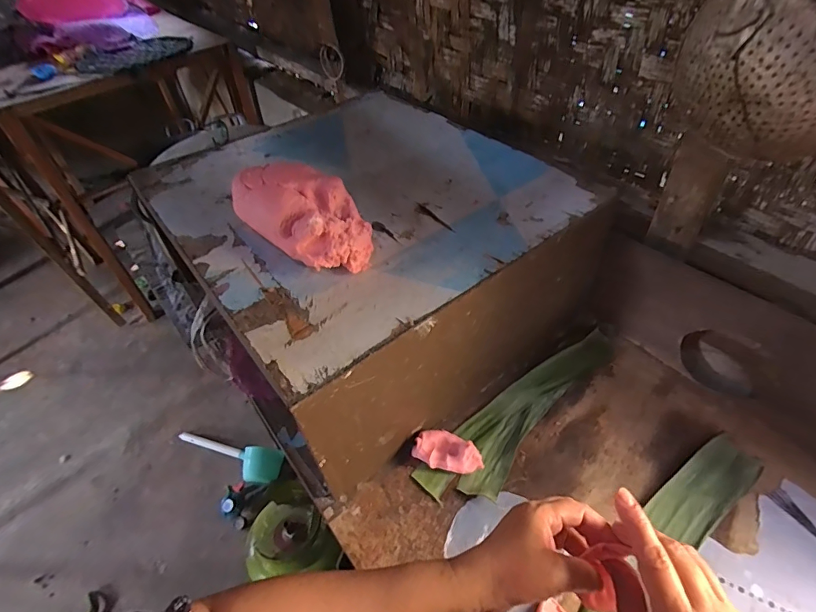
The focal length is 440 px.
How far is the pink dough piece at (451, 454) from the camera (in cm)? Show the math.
Opposite edges: (411, 450), (484, 465)
Physical size ≈ 10.2 cm
Size in pixels = √((484 − 411)² + (465 − 450)²) = 75 px
Distance from the camera = focal length × physical size ÷ size in pixels = 440 × 10.2 ÷ 75 = 59.8 cm
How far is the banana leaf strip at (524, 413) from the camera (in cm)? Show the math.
Opposite edges: (433, 499), (611, 327)
Physical size ≈ 37.2 cm
Size in pixels = √((611 − 433)² + (499 − 327)²) = 248 px
Distance from the camera = focal length × physical size ÷ size in pixels = 440 × 37.2 ÷ 248 = 66.0 cm
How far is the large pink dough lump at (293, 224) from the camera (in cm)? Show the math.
Opposite edges: (231, 186), (373, 244)
Physical size ≈ 19.6 cm
Size in pixels = √((373 − 231)² + (244 − 186)²) = 153 px
Distance from the camera = focal length × physical size ÷ size in pixels = 440 × 19.6 ÷ 153 = 56.4 cm
